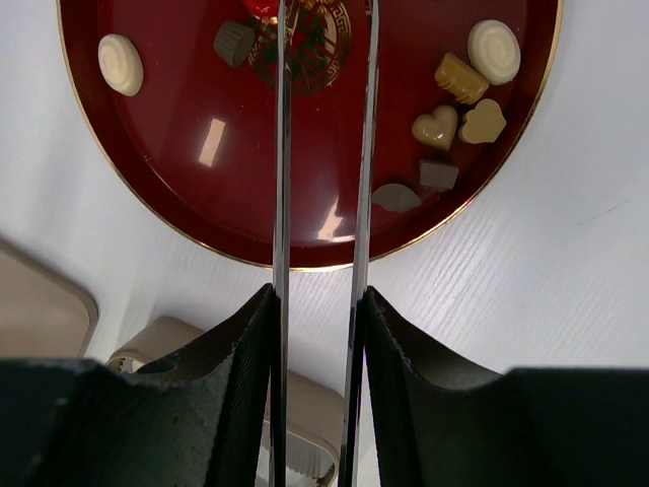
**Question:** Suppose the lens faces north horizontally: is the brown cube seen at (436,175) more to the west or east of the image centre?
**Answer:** east

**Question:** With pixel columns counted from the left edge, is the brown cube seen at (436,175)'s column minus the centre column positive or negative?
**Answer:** positive

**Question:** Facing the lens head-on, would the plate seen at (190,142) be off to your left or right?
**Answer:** right

